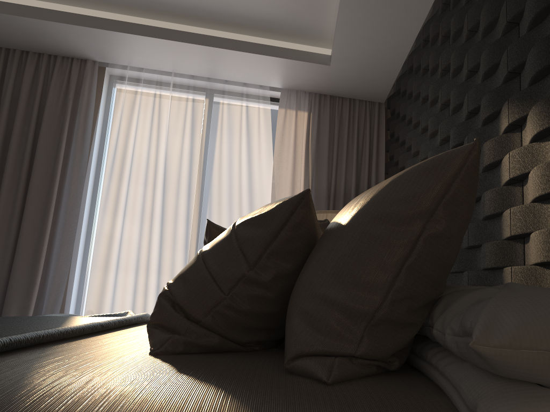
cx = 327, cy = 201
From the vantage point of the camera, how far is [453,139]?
7.47 ft

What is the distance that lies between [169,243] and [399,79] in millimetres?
2236

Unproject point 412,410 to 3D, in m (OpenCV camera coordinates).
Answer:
(0.13, 0.32, 0.72)

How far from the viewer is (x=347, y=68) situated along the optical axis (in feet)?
12.2

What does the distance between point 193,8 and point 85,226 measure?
1.82 m

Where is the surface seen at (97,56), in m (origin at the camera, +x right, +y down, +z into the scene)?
(-1.81, -1.15, 3.73)

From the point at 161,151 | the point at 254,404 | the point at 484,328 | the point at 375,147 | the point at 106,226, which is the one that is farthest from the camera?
the point at 375,147

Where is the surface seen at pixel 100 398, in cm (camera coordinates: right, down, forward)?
(-34, 29, 70)

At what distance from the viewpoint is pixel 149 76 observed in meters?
3.92

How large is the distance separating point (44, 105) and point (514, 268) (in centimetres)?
368

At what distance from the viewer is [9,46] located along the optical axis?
3.66 metres

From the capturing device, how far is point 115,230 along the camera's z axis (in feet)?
12.2

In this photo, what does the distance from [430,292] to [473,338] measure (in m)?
0.34

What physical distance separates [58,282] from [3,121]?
1.28 m

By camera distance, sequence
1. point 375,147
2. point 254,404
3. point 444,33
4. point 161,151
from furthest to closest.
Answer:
1. point 375,147
2. point 161,151
3. point 444,33
4. point 254,404

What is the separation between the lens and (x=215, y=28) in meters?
3.57

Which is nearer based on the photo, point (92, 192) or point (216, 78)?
point (92, 192)

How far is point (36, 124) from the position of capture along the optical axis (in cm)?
362

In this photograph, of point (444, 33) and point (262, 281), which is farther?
point (444, 33)

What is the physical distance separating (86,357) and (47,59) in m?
3.56

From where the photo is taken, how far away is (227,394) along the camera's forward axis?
74 centimetres

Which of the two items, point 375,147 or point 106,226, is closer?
point 106,226

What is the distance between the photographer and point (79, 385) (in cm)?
75
